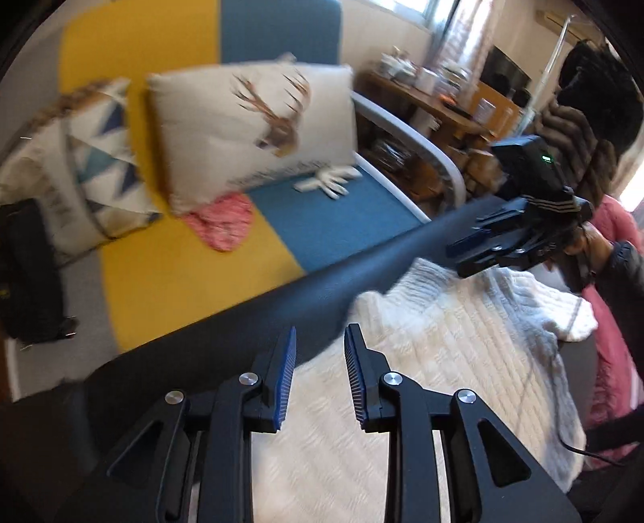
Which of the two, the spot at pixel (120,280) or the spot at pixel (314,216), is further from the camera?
The spot at pixel (314,216) sits farther back.

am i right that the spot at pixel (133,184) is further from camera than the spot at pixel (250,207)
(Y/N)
N

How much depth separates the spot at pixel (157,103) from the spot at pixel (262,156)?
About 15.4 cm further away.

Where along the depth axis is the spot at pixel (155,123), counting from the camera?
I'd estimate 32.3 cm.

